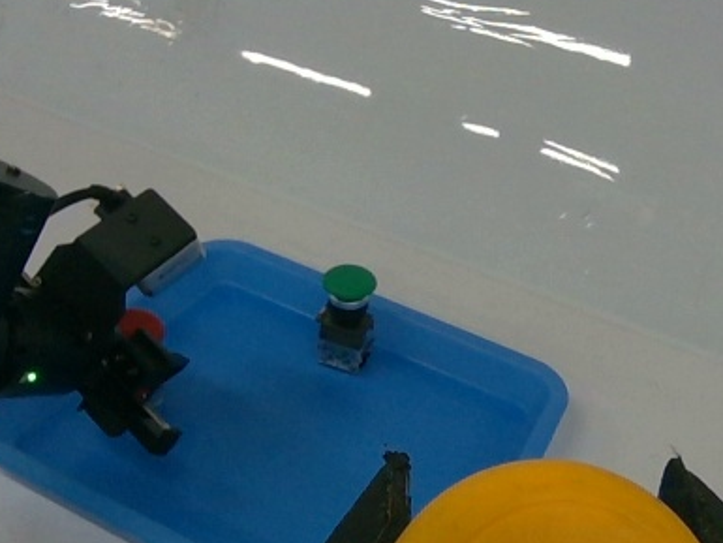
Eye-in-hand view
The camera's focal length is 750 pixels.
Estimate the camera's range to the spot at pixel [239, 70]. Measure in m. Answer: 0.798 metres
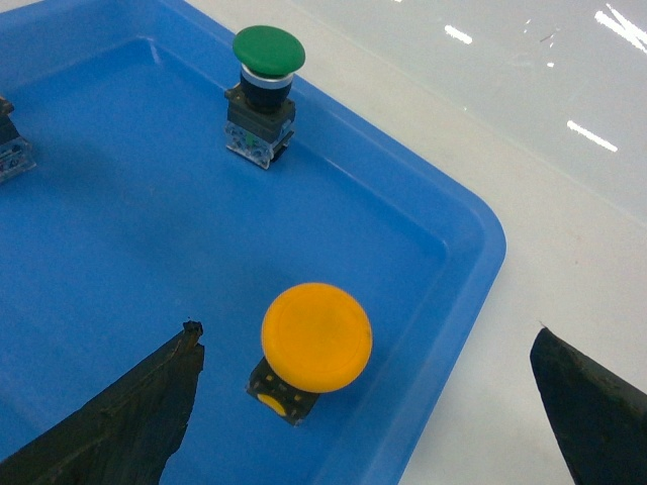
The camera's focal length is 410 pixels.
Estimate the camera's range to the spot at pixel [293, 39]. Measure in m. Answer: 0.218 metres
